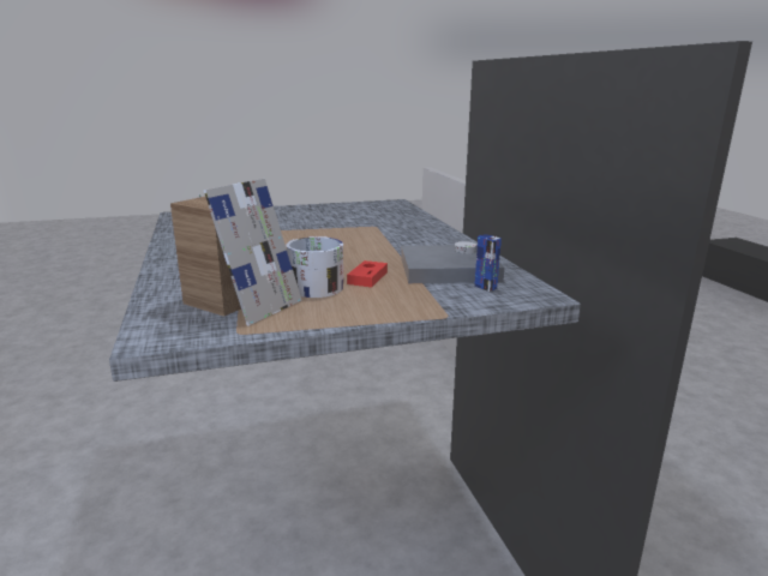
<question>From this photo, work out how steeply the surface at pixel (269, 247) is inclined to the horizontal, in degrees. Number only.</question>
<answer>72</answer>
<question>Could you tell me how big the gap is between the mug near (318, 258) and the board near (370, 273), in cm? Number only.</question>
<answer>0.7</answer>
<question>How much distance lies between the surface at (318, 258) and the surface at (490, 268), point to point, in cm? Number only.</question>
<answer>23.9</answer>
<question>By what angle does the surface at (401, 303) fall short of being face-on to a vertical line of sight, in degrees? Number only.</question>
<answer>0</answer>
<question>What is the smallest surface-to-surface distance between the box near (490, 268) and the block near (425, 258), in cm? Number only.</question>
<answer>0.7</answer>
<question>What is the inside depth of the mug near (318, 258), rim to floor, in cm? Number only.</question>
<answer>6.2</answer>
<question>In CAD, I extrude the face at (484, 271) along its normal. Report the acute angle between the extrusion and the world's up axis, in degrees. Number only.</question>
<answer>90</answer>
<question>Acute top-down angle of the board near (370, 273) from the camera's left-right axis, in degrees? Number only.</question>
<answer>71</answer>
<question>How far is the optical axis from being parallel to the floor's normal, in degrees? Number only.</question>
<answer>70</answer>
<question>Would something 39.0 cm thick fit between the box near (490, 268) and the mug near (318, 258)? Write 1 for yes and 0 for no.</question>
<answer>0</answer>
